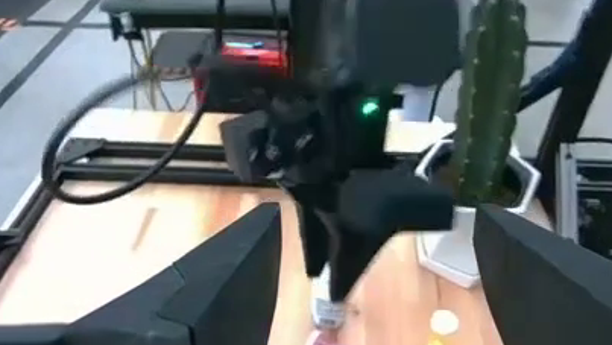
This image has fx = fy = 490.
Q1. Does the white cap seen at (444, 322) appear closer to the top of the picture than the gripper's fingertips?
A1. No

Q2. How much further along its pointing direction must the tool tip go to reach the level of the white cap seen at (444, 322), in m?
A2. Around 0.314 metres

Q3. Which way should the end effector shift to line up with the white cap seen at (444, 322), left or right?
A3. Right

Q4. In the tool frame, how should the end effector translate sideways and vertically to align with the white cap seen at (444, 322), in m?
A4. 0.101 metres to the right, 0.296 metres down

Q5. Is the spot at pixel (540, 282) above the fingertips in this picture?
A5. No

